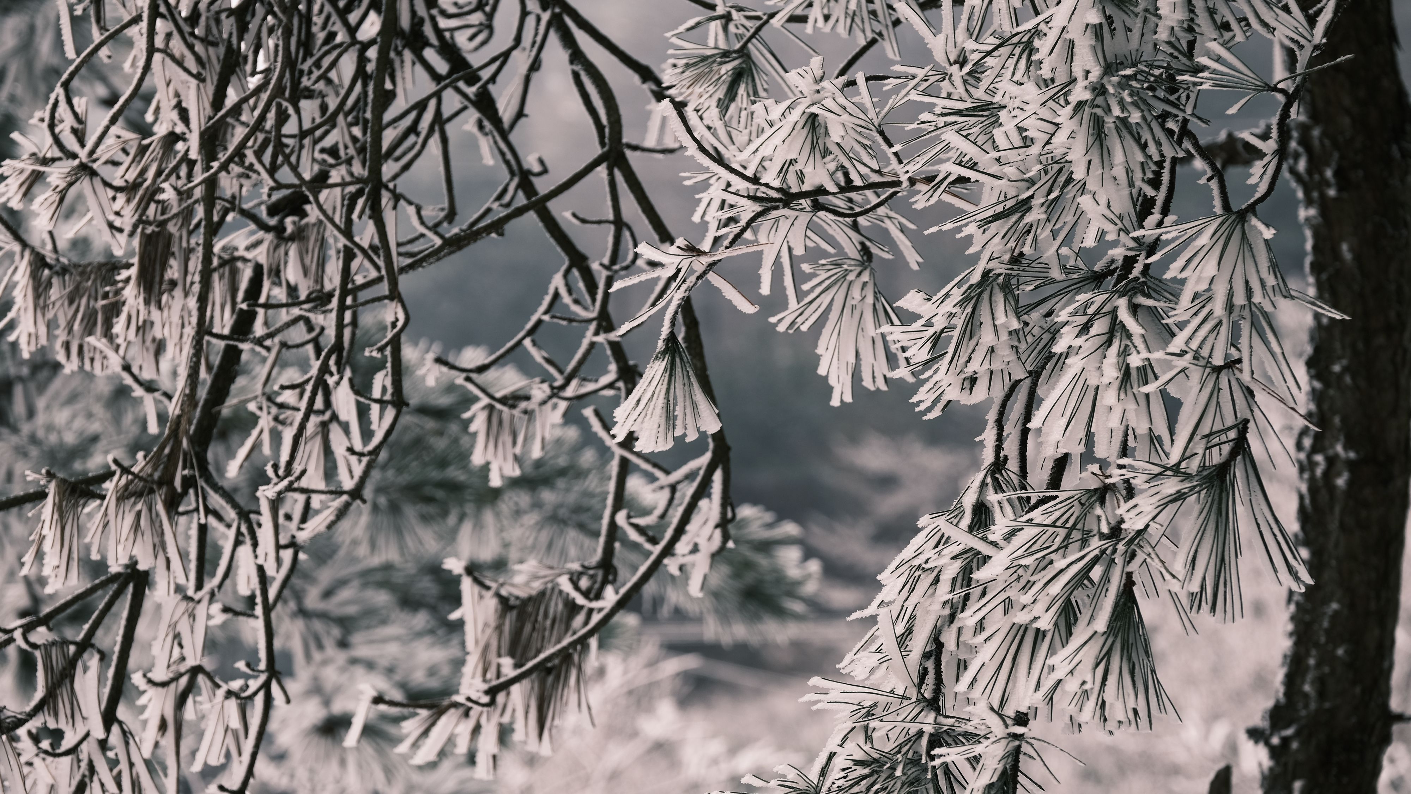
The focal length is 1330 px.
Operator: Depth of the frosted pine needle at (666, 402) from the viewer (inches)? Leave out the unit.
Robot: 35.3
